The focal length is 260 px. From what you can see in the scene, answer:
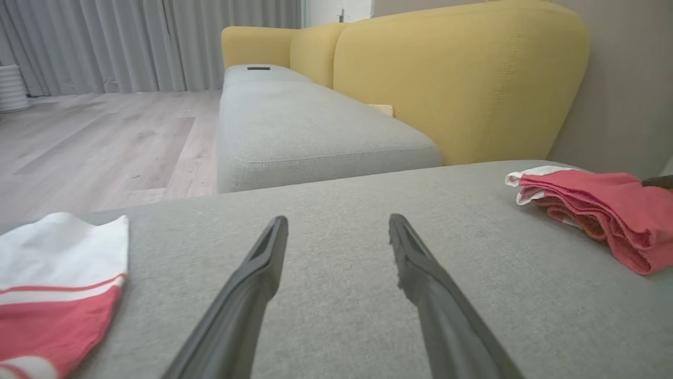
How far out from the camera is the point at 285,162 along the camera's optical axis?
0.54 m

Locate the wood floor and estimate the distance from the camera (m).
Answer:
(95, 137), 1.579 m

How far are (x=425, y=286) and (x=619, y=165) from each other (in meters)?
0.88

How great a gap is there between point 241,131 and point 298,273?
0.53 m

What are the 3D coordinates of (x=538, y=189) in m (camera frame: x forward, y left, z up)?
(0.284, -0.227, 0.013)

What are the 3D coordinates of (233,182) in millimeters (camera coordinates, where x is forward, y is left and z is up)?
(531, 214, 38)

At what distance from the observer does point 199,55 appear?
3.05 m

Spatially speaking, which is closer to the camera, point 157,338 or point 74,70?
point 157,338

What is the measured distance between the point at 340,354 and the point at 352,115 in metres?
0.70

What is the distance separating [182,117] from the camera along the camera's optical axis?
208.0 cm

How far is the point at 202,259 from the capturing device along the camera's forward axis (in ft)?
0.70

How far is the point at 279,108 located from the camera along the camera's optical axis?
2.558 feet

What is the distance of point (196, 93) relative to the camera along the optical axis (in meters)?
3.01

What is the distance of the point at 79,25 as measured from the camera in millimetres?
2538

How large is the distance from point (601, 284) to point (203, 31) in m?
3.88

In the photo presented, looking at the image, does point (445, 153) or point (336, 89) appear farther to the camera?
point (336, 89)

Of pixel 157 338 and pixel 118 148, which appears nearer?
pixel 157 338

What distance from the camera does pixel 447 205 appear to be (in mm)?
305
